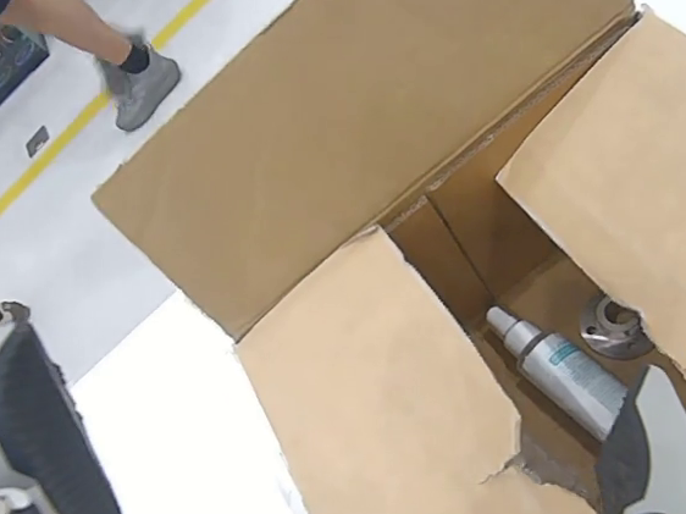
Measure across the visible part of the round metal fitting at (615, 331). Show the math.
Actual size: about 5.1 cm
Opposite edges: (583, 313), (648, 351)
Size in the image = sqrt((648 - 583)^2 + (351 - 313)^2) = 75 px
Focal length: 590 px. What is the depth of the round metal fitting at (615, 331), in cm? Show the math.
Distance from the camera = focal length * actual size / size in the image = 590 * 5.1 / 75 = 40.1 cm
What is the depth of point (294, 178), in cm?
33.6
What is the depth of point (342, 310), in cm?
33.7
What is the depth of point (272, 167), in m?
0.332
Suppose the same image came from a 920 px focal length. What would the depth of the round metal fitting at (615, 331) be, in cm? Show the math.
Distance from the camera = focal length * actual size / size in the image = 920 * 5.1 / 75 = 62.6 cm
